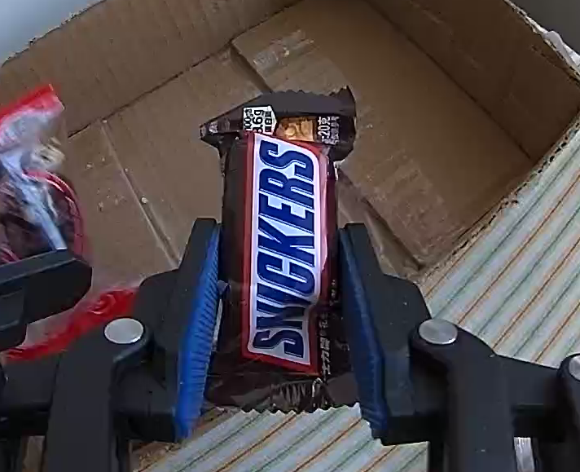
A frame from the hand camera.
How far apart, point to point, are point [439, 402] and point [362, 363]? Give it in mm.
17mm.
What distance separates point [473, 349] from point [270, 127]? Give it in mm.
71mm.
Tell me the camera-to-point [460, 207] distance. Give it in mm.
212mm.
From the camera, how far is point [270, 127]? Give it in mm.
121mm.
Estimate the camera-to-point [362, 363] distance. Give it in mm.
88mm.
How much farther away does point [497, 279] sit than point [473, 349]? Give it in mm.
125mm.
